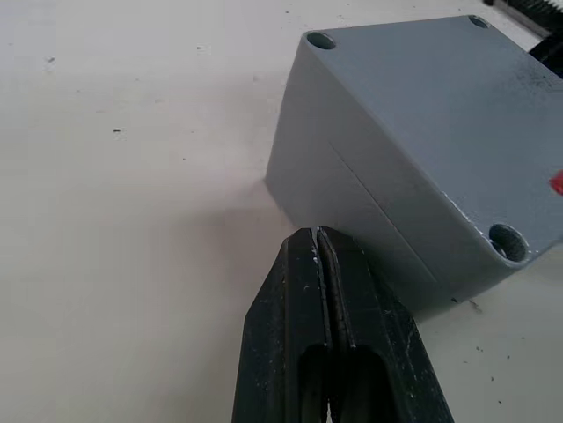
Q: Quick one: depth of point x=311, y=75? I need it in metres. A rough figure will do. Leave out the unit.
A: 0.08
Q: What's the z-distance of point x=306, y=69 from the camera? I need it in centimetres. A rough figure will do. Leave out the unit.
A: 9
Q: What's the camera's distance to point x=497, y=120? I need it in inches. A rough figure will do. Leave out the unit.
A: 3
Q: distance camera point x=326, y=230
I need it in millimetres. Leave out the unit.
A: 95
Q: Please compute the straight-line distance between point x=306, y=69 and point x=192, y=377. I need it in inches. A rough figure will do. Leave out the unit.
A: 3
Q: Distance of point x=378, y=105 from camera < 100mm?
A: yes
